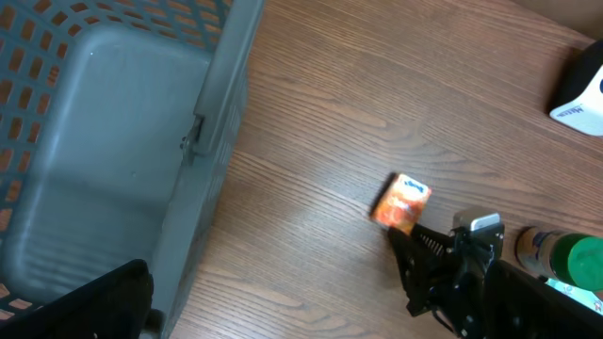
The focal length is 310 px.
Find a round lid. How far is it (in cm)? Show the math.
Pixel: (585, 260)
Edges: (585, 238), (585, 288)
Span in pixels = 288 - 238 = 50 px
Physical span ≈ 5.9 cm
Depth = focal length · physical span / span in pixels = 310 · 5.9 / 50 = 36.6 cm
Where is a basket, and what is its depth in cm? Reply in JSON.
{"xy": [124, 69], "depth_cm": 40.7}
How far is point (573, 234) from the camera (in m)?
0.379
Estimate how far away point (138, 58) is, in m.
0.409
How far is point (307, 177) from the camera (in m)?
0.435
